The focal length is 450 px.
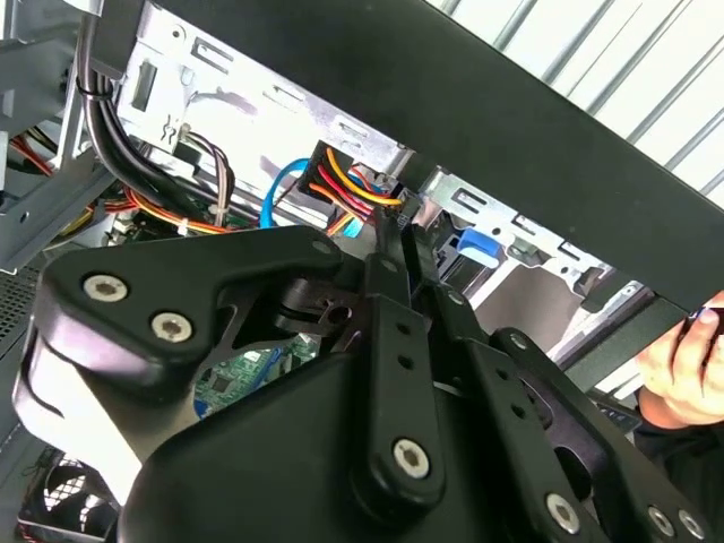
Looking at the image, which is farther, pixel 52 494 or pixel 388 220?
pixel 52 494

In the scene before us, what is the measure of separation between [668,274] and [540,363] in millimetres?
84

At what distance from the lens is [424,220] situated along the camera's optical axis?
0.188m

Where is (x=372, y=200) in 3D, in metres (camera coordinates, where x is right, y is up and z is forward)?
(0.004, 0.025, 0.167)

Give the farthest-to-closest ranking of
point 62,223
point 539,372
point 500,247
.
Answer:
1. point 62,223
2. point 500,247
3. point 539,372

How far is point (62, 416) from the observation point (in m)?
0.076

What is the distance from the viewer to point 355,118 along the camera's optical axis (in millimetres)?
133

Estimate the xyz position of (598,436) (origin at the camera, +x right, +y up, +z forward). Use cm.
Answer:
(5.2, -3.6, 9.7)

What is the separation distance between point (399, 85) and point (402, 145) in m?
0.019

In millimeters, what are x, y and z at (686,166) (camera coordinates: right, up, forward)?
(237, 74, 323)

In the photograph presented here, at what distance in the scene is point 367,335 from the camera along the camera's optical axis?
9.2 cm

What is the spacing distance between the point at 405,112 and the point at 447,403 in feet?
0.274

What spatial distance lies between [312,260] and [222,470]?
0.059 metres

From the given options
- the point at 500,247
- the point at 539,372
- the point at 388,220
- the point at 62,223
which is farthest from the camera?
the point at 62,223

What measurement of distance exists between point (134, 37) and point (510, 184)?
0.118 metres

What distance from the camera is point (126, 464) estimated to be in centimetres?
6.6

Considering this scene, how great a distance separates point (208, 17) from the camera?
11.9 centimetres

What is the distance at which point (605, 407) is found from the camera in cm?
46.4

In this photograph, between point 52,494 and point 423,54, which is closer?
point 423,54

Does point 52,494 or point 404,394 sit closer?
point 404,394

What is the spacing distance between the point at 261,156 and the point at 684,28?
281mm

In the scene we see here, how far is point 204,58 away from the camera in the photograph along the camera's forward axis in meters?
0.126

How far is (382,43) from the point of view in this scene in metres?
0.121
